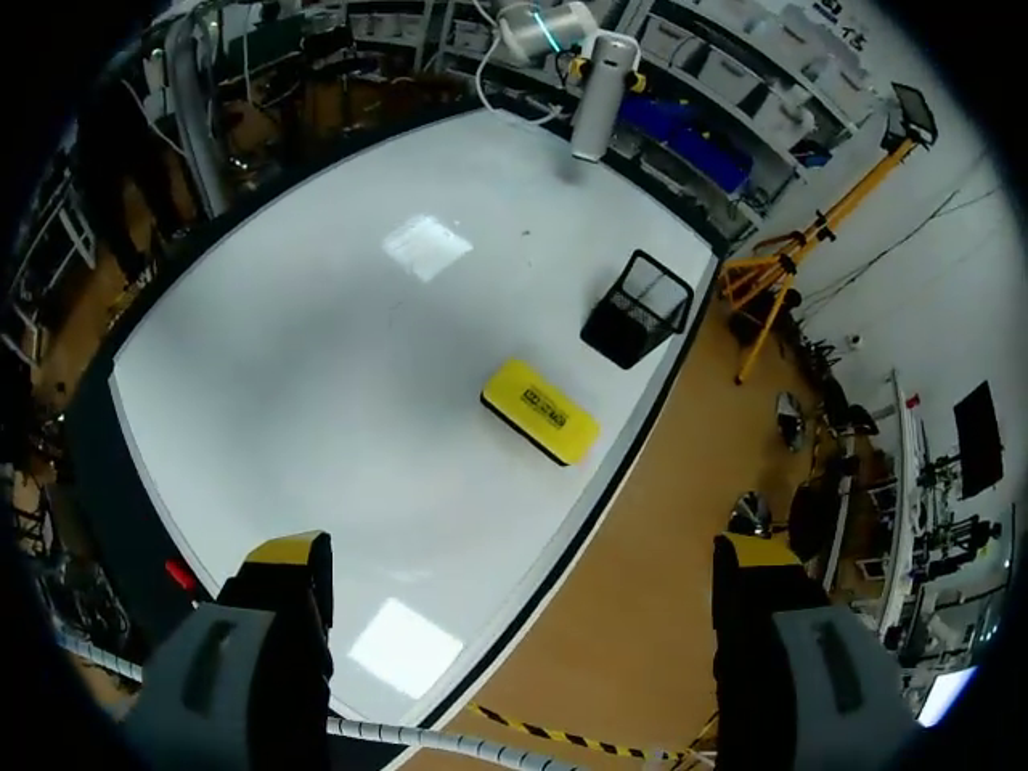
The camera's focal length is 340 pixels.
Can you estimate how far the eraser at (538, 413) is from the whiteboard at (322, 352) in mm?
~224 mm.

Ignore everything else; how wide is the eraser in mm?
~53 mm.

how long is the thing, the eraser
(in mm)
~112 mm.

